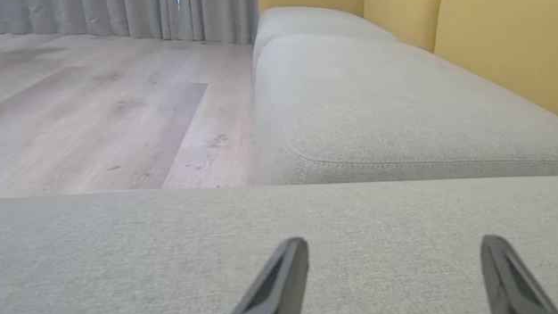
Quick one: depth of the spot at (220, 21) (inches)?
139.1
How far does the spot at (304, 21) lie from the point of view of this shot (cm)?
183.1
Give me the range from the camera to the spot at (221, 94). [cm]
216.0
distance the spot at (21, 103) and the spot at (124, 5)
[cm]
177.2
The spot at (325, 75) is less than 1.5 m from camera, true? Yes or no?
Yes
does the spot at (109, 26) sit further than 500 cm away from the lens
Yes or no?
No
